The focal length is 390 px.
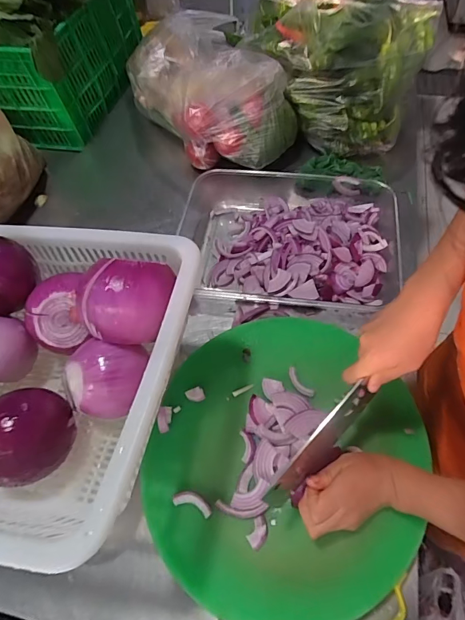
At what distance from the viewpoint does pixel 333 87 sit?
2.370 feet

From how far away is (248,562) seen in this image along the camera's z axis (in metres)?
0.485

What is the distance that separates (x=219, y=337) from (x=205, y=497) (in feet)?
0.724

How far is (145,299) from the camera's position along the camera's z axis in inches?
15.54

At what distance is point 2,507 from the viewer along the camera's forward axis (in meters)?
0.422

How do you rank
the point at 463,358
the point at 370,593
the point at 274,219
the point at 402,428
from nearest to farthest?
the point at 463,358 → the point at 370,593 → the point at 402,428 → the point at 274,219

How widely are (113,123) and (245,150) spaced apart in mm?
414

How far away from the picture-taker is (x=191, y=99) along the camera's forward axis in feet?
2.428

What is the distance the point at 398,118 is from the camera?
30.35 inches

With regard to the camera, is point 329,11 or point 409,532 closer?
point 409,532

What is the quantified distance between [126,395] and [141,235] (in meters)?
0.173

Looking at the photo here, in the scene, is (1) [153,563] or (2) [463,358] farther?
(1) [153,563]

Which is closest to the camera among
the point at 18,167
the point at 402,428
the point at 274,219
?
the point at 402,428

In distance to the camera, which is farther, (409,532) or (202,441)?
(202,441)

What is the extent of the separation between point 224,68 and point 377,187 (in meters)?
0.372

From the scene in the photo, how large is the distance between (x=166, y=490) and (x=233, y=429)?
0.111 meters

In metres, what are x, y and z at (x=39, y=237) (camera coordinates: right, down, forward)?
(-0.226, -0.090, 0.484)

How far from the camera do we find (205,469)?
54.4 cm

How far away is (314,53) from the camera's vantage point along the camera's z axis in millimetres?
695

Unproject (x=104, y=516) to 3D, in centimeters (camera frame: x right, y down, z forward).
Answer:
(-9.0, 14.8, 31.0)

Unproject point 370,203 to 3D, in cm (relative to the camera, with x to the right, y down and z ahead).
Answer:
(27.6, -21.1, 72.2)

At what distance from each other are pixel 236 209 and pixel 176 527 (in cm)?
55.6

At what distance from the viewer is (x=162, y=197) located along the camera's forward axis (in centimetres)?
86.5
